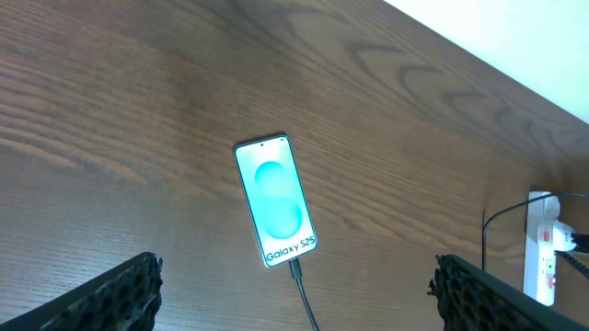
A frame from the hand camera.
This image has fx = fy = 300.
> tool tip to the phone at 267,165, distance please
26.3 cm
